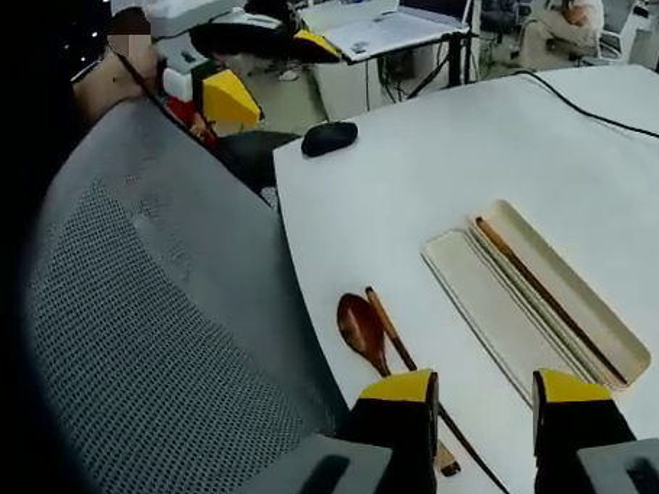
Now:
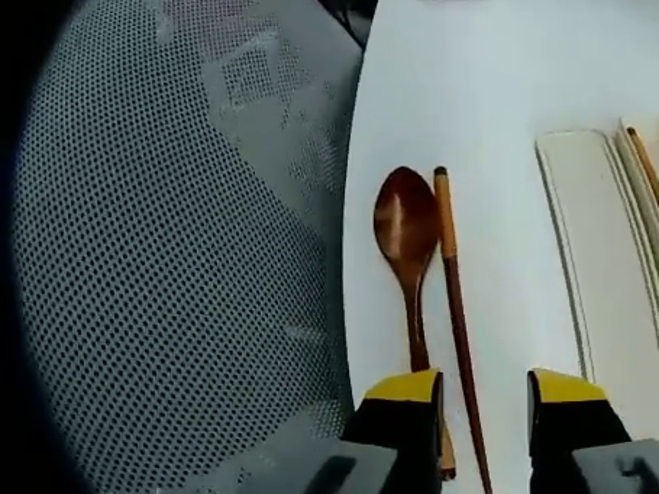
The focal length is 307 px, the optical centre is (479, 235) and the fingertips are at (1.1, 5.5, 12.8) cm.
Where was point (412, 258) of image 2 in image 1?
[373, 347]
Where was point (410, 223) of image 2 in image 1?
[364, 326]
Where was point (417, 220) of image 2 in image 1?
[368, 323]
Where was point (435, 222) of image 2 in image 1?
[378, 321]
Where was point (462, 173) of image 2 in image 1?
[383, 286]
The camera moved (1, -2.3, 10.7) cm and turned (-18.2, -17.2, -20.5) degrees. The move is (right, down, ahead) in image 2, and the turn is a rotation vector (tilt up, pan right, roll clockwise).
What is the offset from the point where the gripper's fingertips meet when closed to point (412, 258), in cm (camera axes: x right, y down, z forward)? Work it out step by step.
Same point in image 1: (373, 347)
Lens distortion: too large to triangulate
Depth by eye ≈ 16.9 cm
Right of the camera = (x − centre x) × depth ÷ focal length = (412 − 479) × 16.9 ÷ 307 = -3.7 cm
Down from the camera = (y − centre y) × depth ÷ focal length = (258 − 235) × 16.9 ÷ 307 = 1.3 cm
Offset = (right, down, depth) − fingertips = (-3.7, 1.3, 16.9) − (1.1, 5.5, 12.8) = (-4.8, -4.2, 4.1) cm
If I closed now, would that point be between the fingertips? no
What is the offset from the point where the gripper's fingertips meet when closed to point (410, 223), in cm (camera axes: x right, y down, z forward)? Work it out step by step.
Same point in image 1: (364, 326)
Lens distortion: too large to triangulate
Depth by eye ≈ 17.2 cm
Right of the camera = (x − centre x) × depth ÷ focal length = (410 − 479) × 17.2 ÷ 307 = -3.9 cm
Down from the camera = (y − centre y) × depth ÷ focal length = (223 − 235) × 17.2 ÷ 307 = -0.7 cm
Offset = (right, down, depth) − fingertips = (-3.9, -0.7, 17.2) − (1.1, 5.5, 12.8) = (-5.0, -6.2, 4.4) cm
If I closed now, would that point be between the fingertips? no
